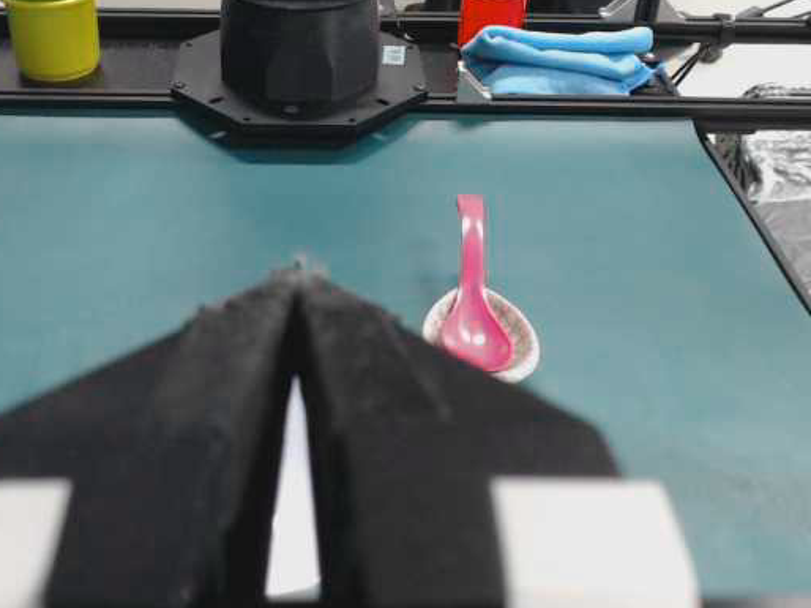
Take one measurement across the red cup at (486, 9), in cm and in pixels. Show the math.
True size ≈ 5.6 cm
Opposite edges: (459, 9), (526, 9)
Size in the image = 526 - 459 = 67 px
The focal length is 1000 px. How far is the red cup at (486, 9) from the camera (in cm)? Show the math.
Distance = focal length × true size / size in the image = 1000 × 5.6 / 67 = 83.6 cm
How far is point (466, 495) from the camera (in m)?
0.064
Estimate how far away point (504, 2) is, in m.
0.846
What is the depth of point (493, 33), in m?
0.826
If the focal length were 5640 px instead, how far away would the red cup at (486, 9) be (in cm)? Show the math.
Distance = focal length × true size / size in the image = 5640 × 5.6 / 67 = 471.4 cm
